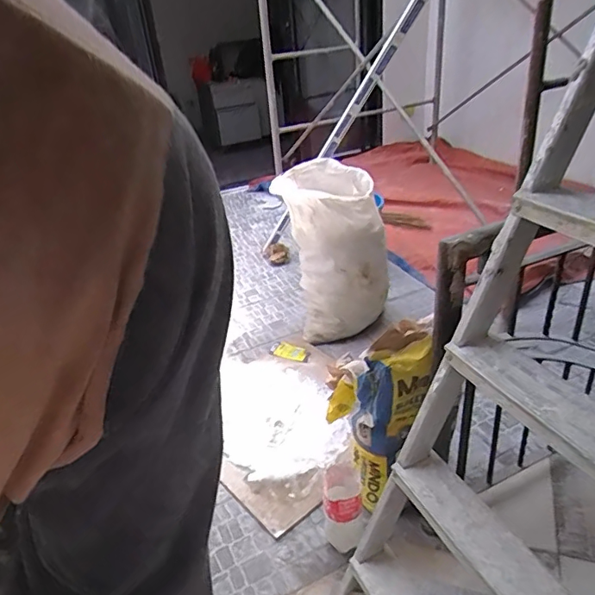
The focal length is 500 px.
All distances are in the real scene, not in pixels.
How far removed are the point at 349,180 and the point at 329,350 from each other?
2.232ft

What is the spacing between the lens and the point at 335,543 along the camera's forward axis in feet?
4.268

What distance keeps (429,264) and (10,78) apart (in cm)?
247.5

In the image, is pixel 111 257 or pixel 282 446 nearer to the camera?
pixel 111 257

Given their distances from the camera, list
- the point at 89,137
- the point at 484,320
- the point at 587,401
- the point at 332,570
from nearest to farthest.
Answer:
the point at 89,137, the point at 587,401, the point at 484,320, the point at 332,570

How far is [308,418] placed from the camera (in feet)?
5.469

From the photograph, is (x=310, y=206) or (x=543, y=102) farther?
(x=310, y=206)

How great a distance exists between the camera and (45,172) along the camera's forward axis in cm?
15.1

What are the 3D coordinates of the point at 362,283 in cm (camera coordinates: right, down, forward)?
(23.6, -5.2, 182.5)

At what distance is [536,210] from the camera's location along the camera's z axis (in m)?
0.635

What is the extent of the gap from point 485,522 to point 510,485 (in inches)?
29.82

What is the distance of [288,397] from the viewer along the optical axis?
1.770m

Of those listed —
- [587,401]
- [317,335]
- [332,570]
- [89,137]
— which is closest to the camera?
[89,137]

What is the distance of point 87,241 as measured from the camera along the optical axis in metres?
0.158

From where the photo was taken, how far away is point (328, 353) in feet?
6.566

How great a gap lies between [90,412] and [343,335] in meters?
1.980

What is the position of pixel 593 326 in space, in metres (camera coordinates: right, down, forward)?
(1.320, 0.129, 2.240)

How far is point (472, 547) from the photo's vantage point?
2.430 feet

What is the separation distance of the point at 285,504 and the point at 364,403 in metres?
0.404

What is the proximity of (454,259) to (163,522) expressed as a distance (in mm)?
685

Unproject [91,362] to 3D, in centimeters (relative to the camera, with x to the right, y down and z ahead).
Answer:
(-7.3, 2.3, 18.0)

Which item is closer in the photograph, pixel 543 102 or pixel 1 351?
pixel 1 351

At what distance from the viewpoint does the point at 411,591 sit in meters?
0.911
